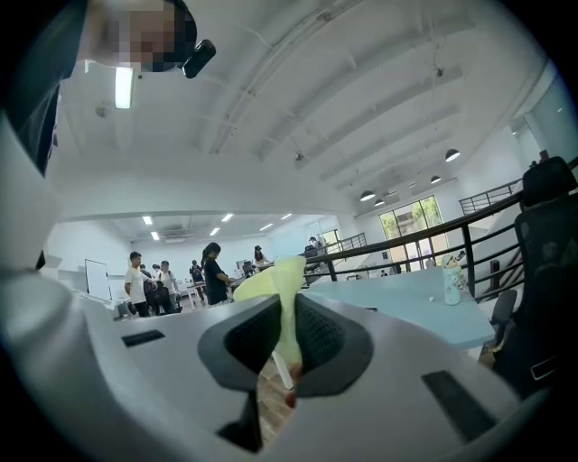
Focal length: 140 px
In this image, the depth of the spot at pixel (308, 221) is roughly 252 in.
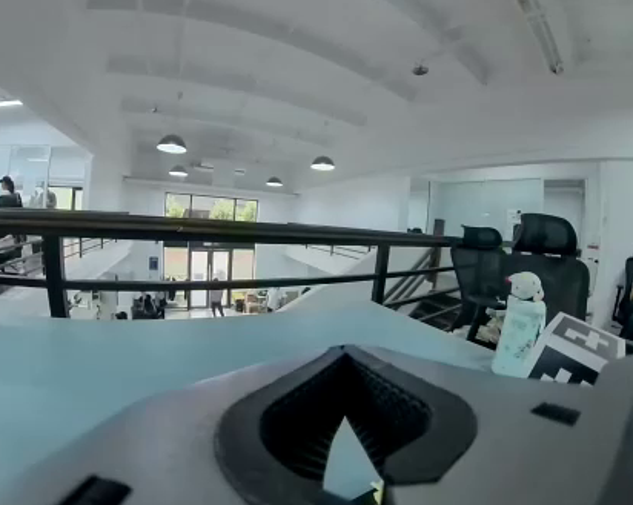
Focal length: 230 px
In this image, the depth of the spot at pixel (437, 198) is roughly 216 in.
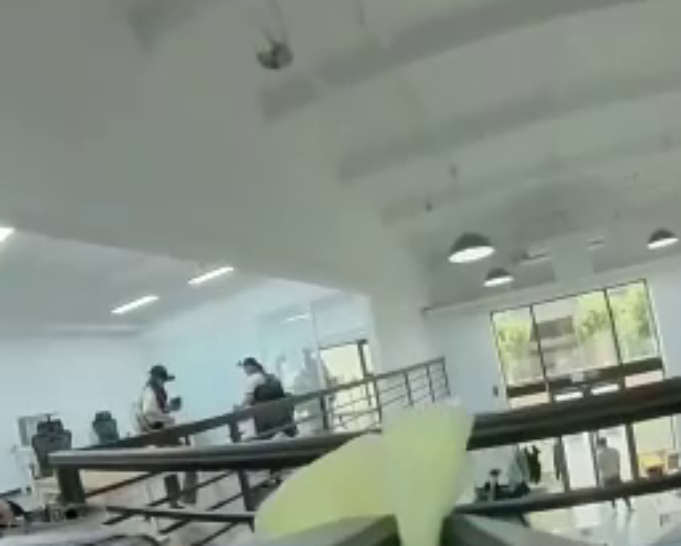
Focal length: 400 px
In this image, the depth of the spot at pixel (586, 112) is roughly 162 in.
